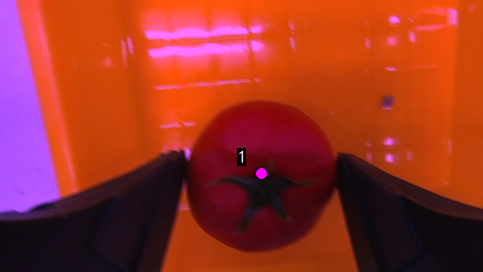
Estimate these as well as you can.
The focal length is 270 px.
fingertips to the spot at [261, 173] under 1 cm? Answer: no
